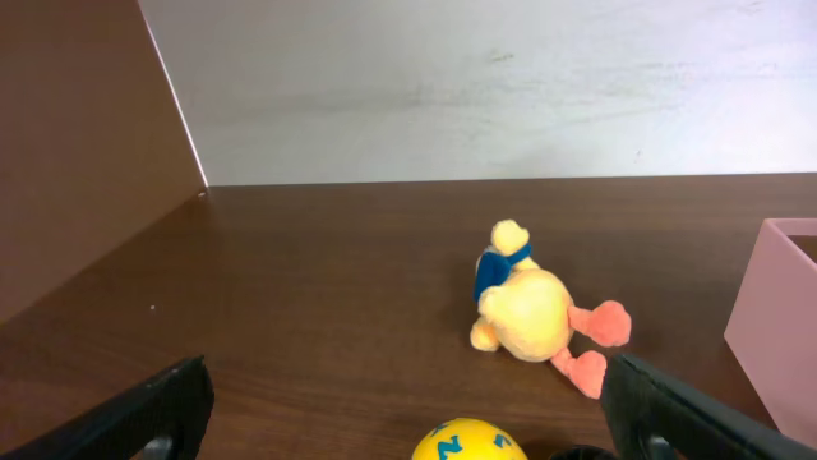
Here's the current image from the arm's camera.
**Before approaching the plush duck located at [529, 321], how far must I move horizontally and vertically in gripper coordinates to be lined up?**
8.3 centimetres to the right, 11.2 centimetres down.

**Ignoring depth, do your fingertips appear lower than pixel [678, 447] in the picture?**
No.

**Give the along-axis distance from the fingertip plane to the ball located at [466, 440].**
6.4 centimetres.

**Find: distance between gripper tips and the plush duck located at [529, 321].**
21.4 centimetres.

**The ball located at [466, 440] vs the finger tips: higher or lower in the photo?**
Lower.

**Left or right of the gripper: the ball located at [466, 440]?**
Right.

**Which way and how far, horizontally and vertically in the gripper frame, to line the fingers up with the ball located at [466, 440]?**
2.8 centimetres to the right, 10.6 centimetres down.

